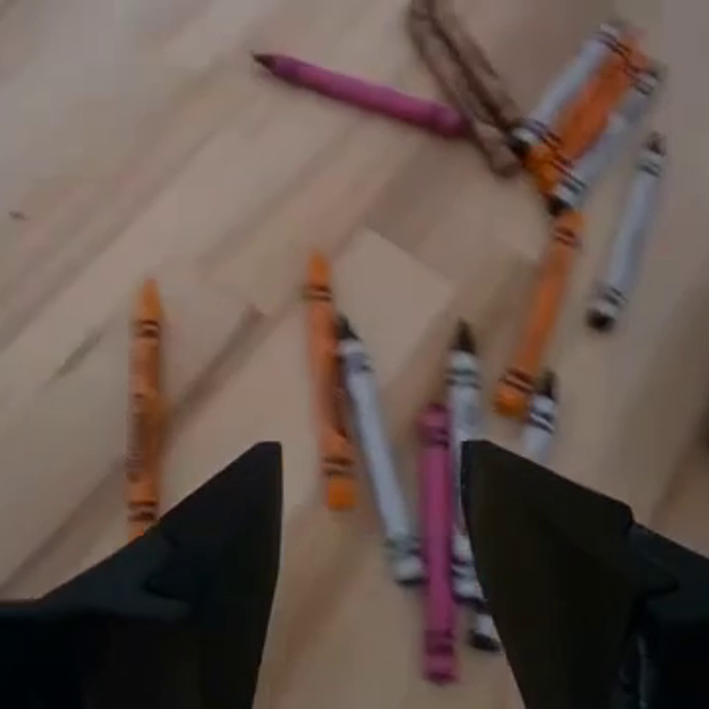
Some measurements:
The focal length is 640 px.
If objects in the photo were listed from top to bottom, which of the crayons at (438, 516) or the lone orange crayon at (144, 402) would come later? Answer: the crayons
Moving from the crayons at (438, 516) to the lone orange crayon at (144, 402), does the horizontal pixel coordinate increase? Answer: no
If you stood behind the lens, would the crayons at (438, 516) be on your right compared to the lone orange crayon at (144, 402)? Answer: yes
